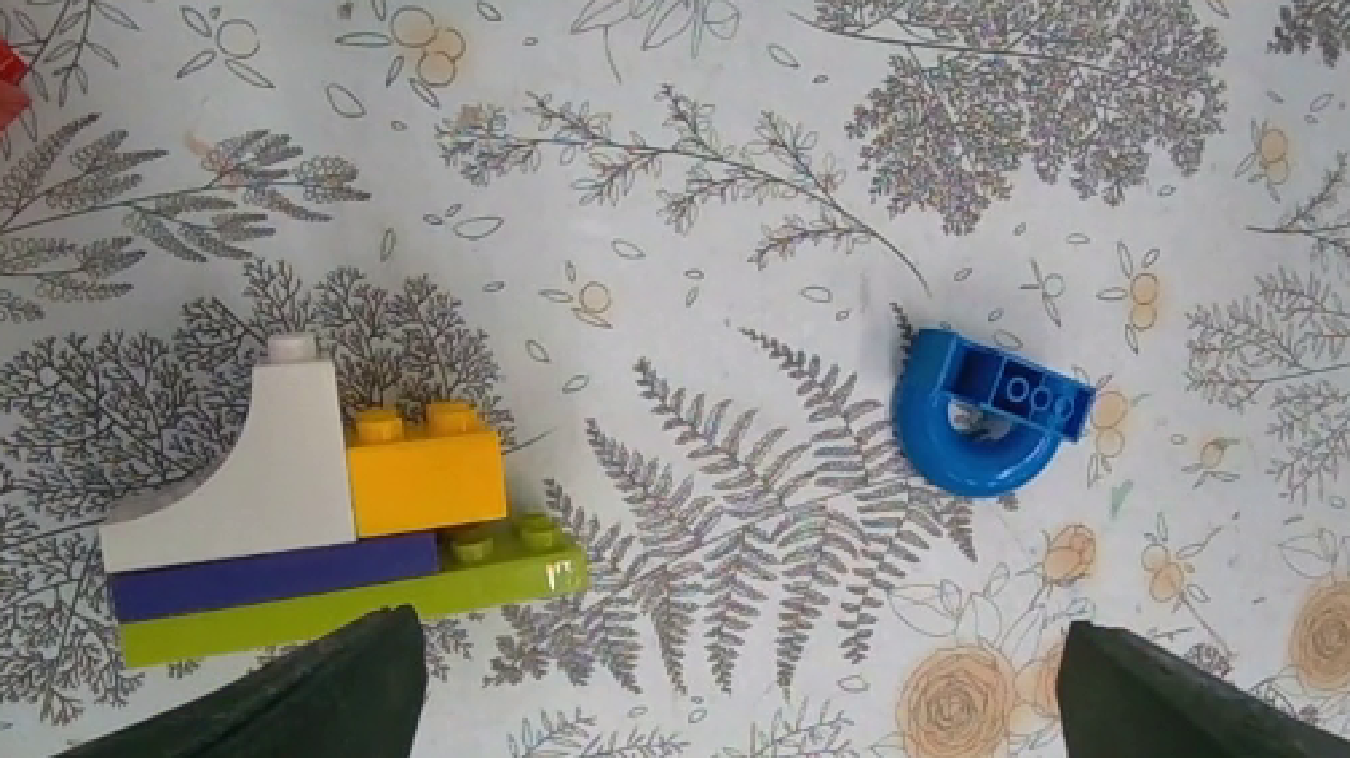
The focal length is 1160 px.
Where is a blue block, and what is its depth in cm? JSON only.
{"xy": [207, 587], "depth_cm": 23.3}
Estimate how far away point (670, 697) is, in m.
0.309
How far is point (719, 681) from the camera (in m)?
0.313
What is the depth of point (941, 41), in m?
0.301
